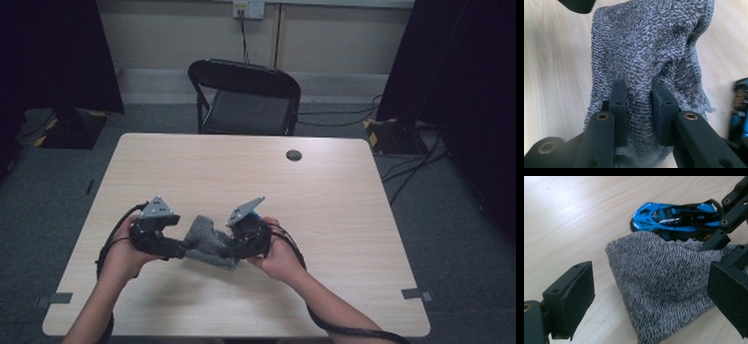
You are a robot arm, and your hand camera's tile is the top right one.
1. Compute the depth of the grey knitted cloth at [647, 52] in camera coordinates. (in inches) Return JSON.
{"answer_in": 3.3}
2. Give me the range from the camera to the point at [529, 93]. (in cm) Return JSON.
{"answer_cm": 18.0}
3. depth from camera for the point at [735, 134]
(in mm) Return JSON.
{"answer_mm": 128}
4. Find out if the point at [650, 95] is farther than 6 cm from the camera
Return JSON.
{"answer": true}
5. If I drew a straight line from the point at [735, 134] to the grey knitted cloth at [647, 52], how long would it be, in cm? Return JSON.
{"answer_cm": 10.3}
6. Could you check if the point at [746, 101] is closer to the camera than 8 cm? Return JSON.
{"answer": false}
